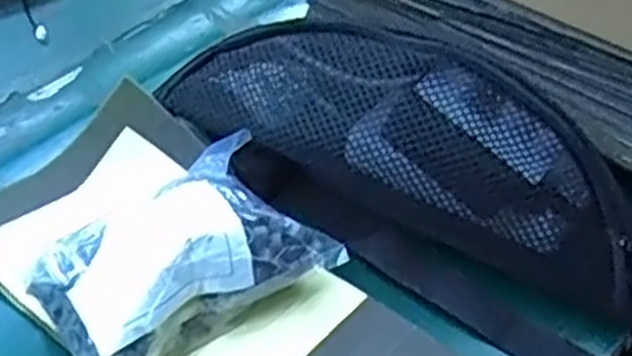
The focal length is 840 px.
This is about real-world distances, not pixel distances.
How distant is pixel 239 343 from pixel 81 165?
5.88 inches

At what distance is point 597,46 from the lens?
0.479 meters

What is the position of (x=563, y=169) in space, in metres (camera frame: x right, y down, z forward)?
(0.125, -0.004, 0.423)

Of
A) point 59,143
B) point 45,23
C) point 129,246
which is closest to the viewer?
point 129,246

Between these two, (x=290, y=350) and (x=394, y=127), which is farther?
(x=394, y=127)

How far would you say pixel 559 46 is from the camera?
48.9 cm

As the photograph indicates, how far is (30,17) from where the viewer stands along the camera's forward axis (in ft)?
2.049

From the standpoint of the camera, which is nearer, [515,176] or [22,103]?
[515,176]

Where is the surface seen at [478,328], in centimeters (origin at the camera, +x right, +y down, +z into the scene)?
(8.3, 7.7, 42.8)

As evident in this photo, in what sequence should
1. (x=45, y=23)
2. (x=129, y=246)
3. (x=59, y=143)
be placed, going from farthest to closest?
(x=45, y=23) → (x=59, y=143) → (x=129, y=246)

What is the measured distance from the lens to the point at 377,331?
1.381ft

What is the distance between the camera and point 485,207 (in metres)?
0.441

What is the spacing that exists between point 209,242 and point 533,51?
0.231 m

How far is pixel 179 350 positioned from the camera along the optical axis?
0.407 metres

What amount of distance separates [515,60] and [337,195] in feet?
0.461

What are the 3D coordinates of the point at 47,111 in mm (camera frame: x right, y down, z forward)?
(-171, -42, 540)

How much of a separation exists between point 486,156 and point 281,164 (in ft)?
0.374

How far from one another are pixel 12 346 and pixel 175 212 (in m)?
0.106

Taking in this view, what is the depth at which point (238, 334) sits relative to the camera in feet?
1.384

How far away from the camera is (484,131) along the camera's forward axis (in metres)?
0.428

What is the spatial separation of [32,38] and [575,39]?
14.69 inches

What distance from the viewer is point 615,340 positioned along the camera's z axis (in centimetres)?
42.8
